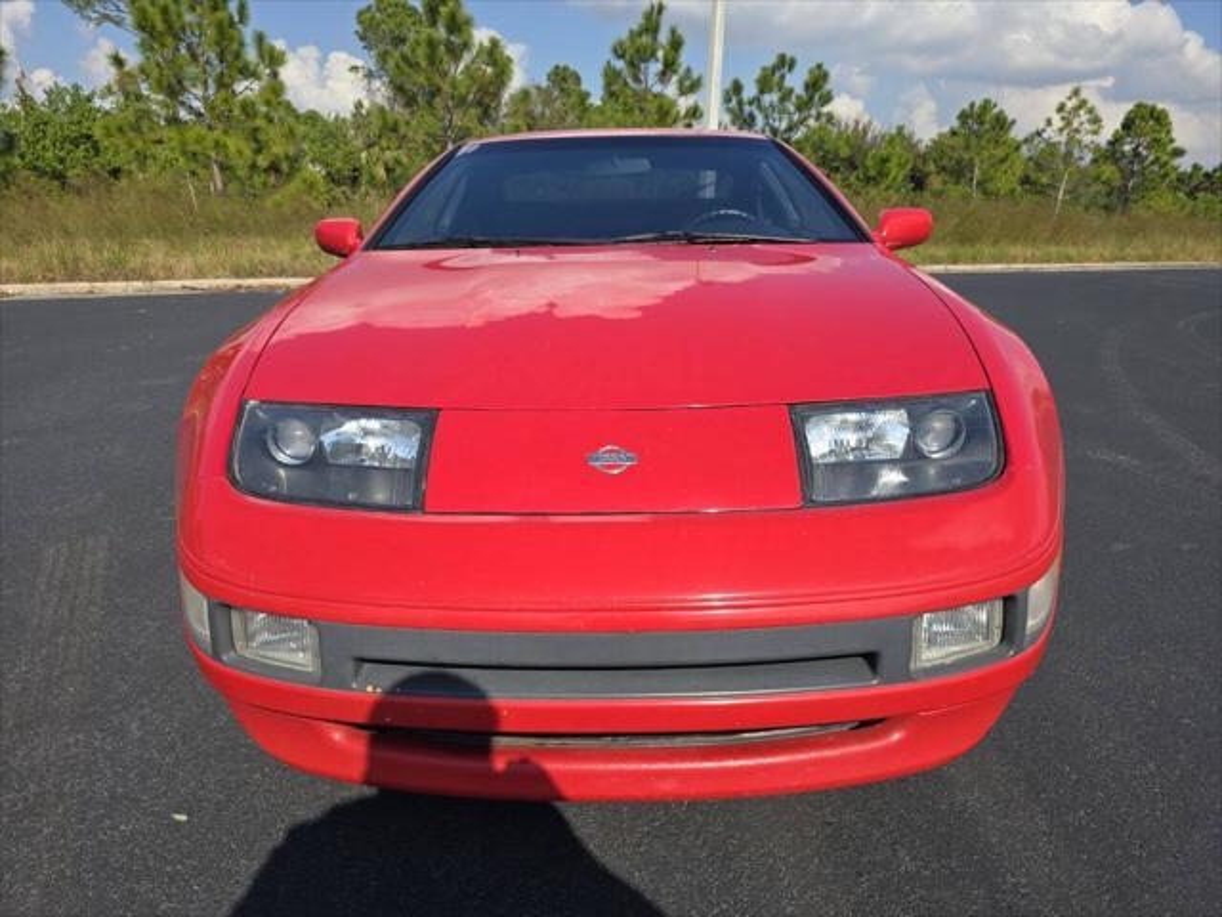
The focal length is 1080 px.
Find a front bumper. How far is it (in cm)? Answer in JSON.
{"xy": [621, 715], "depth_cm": 191.9}
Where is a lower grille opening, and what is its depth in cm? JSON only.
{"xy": [615, 679], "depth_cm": 192.7}
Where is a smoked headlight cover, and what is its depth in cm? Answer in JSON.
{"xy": [333, 455], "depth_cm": 206.9}
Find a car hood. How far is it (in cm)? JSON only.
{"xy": [619, 331], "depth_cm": 227.8}
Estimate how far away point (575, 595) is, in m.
1.876
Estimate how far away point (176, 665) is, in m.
2.904
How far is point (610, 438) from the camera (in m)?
2.023
